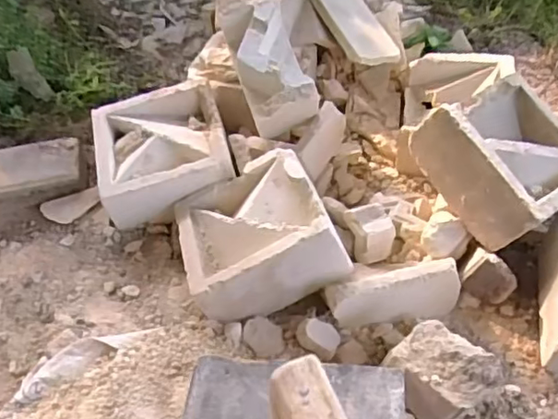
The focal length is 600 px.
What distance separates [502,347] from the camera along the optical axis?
2.630ft

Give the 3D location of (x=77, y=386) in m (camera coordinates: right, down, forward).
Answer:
(-0.250, 0.219, 0.738)

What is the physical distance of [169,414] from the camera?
686 mm

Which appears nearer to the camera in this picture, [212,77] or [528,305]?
[528,305]

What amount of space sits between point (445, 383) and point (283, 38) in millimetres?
618

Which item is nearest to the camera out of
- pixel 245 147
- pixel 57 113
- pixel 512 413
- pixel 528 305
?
pixel 512 413

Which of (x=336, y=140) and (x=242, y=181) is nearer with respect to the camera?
(x=242, y=181)

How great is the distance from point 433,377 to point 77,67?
2.724ft

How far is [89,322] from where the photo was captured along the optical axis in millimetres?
818

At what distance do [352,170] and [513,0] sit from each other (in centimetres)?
59.8

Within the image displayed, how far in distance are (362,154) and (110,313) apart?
0.505 meters

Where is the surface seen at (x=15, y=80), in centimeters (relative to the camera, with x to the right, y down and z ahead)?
(-50.0, -24.4, 114.0)

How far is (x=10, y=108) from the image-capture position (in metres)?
1.113

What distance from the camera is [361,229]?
85.9 cm

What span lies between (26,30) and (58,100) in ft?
0.632

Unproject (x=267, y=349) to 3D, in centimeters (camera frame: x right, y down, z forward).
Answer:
(-1.4, 18.1, 77.4)

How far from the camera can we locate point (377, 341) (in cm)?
78.6

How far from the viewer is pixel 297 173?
838mm

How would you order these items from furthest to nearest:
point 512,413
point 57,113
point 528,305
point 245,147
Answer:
point 57,113 → point 245,147 → point 528,305 → point 512,413

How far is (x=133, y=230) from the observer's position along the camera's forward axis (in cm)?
94.0

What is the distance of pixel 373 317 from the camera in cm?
80.7

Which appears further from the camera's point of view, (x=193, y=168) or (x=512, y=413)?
(x=193, y=168)

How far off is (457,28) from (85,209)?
0.844 meters
